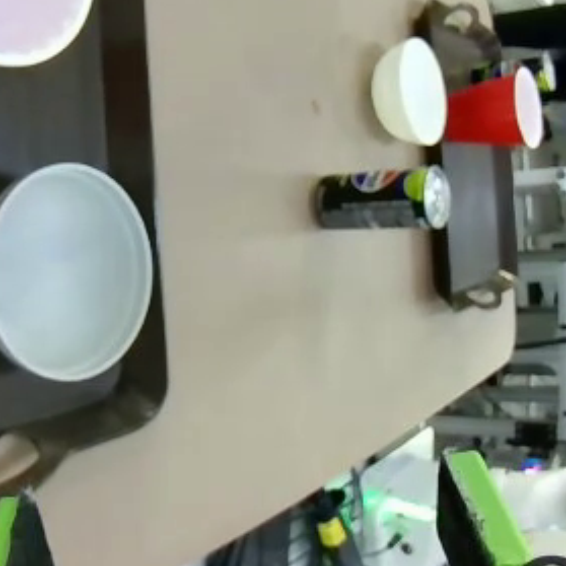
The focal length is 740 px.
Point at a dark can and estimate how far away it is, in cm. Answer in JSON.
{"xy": [368, 199], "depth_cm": 62.5}
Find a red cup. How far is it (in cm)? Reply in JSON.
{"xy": [496, 112], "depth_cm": 88.1}
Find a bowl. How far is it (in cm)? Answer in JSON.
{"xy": [57, 260], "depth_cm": 43.2}
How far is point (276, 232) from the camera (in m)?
0.647
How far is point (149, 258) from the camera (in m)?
0.430
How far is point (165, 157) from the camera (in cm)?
53.8
